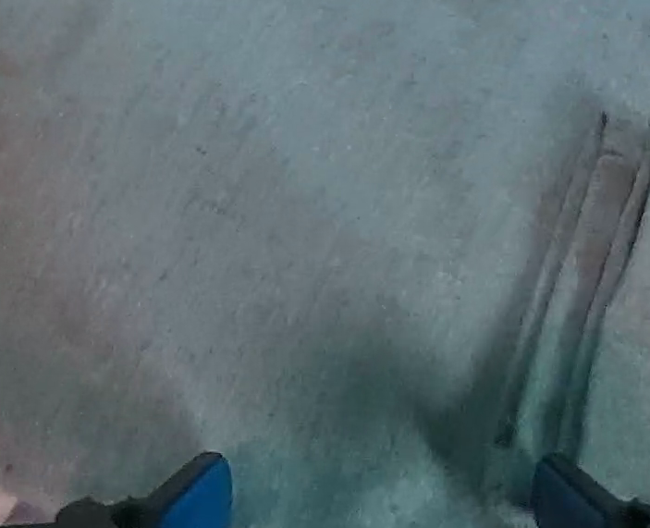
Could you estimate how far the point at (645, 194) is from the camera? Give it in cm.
About 21.6 centimeters.

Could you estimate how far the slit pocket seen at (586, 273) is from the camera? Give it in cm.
About 20.0 centimeters.

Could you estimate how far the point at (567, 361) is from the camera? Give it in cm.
About 18.7 centimeters.

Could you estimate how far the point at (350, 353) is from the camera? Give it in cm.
About 18.3 centimeters.

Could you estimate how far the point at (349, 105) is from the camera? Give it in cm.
About 21.8 centimeters.

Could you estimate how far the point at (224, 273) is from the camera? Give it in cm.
About 19.1 centimeters.

